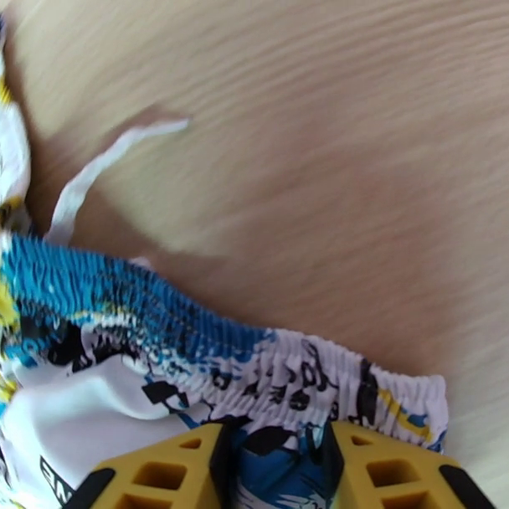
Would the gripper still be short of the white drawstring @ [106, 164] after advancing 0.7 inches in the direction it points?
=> Yes.
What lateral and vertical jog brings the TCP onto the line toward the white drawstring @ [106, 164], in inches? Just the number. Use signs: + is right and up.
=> -2.0, 2.7
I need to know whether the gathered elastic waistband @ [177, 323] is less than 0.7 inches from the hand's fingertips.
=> No.
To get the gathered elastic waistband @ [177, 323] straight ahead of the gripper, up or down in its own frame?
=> up
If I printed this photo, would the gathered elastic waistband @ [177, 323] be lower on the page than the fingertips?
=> No.
